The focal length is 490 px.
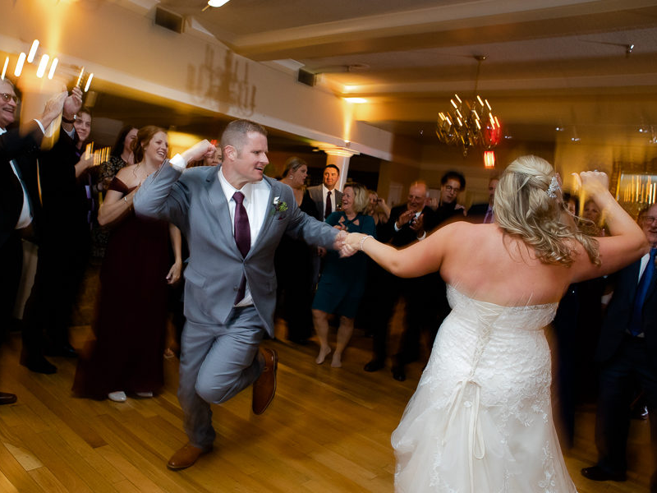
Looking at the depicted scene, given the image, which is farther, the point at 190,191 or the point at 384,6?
the point at 384,6

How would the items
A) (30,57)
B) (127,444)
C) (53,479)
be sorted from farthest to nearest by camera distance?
(30,57) > (127,444) > (53,479)

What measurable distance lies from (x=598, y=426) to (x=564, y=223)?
1.63m

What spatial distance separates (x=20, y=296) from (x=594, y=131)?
765cm

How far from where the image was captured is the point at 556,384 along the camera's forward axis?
10.0 feet

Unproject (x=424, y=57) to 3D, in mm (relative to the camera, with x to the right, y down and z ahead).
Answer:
(1271, -2506, 6538)

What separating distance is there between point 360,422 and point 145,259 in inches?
65.2

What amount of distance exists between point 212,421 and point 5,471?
1.04 metres

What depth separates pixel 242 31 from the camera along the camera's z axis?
6486 mm

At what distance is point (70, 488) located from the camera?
202cm

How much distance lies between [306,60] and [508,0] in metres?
3.67

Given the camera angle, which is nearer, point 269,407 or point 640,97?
point 269,407

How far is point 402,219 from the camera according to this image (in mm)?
4034

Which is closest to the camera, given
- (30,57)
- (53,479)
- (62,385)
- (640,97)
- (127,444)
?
(53,479)

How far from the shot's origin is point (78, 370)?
9.55 feet

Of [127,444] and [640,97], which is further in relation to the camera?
[640,97]

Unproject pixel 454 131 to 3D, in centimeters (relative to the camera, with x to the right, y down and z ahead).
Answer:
(166, -151, 649)

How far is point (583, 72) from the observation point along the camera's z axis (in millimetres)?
6188

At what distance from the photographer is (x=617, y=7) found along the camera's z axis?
384 centimetres

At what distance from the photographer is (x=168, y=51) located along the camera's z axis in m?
6.11

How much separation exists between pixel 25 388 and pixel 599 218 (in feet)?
13.3

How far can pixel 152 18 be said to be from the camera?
584 centimetres

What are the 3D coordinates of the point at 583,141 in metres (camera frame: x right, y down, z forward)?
(4.11, -1.69, 7.97)
